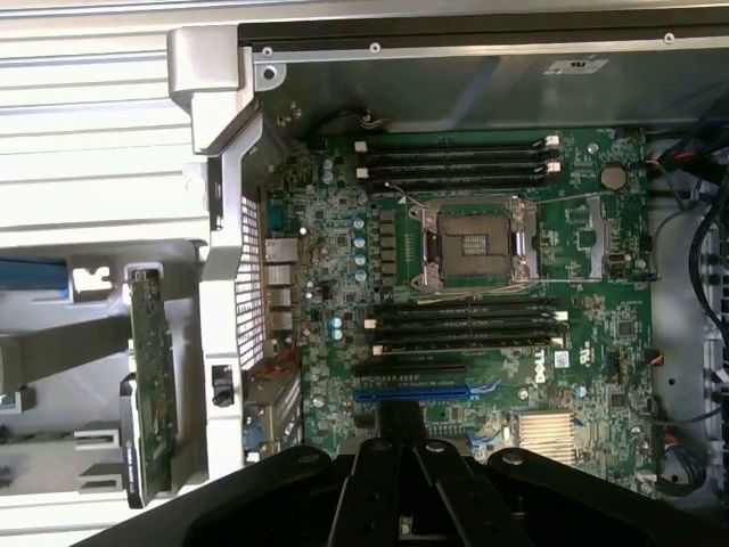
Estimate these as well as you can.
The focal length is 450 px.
1. At which pixel can you see an empty processor socket, and how far away, in cm? Not visible? Then just say 'unknown'.
(477, 242), 35.4 centimetres
2. What distance separates the motherboard seen at (568, 331) from the camera? Reply in plain English. Not visible? Then just say 'unknown'.
It's 35.6 centimetres away.
3. What's the distance from my viewpoint to the surface at (130, 128)? Reply in plain English.
The camera is 37.9 centimetres from the surface at (130, 128).
